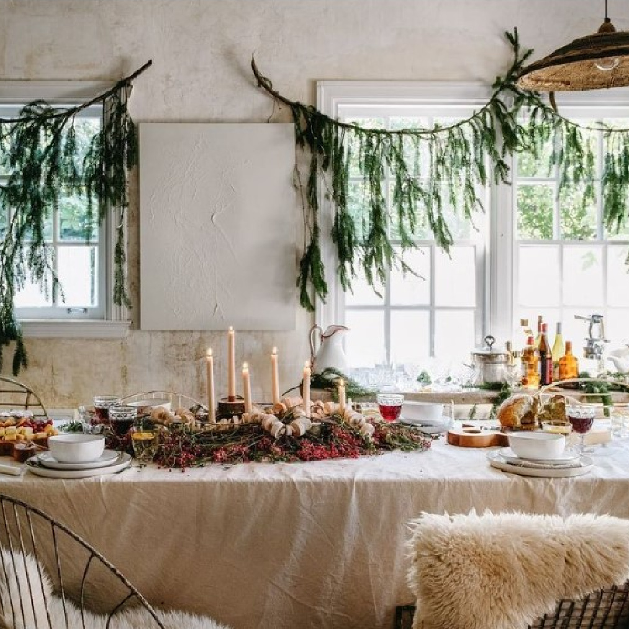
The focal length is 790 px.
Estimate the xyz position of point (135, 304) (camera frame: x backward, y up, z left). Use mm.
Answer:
(-4199, 53, 957)

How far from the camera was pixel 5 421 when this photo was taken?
2.56 meters

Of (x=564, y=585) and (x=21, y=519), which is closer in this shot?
(x=564, y=585)

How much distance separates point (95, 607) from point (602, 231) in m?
3.42

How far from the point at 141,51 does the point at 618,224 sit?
2705mm

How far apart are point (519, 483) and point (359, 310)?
238 cm

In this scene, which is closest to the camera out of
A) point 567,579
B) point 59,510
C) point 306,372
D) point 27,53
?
point 567,579

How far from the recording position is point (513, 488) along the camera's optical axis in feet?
6.73

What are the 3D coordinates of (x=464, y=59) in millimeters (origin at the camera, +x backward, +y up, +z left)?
(-4184, 1352, -795)

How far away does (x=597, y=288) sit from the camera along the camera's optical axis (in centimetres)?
439

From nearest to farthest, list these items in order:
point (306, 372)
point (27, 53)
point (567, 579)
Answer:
point (567, 579) → point (306, 372) → point (27, 53)

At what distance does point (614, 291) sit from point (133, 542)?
3266mm

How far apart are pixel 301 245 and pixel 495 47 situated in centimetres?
147

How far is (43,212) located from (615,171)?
10.00ft

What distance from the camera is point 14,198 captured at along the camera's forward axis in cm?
414

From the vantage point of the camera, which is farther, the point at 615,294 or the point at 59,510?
the point at 615,294

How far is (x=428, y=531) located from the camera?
1.41m

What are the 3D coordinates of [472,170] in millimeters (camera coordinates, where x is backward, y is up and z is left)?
(-4188, 766, -838)

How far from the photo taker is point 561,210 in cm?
434

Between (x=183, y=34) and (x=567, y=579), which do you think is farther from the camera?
(x=183, y=34)

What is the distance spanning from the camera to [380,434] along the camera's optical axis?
244cm

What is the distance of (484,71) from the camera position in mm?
4180

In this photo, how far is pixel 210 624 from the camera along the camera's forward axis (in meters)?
1.82
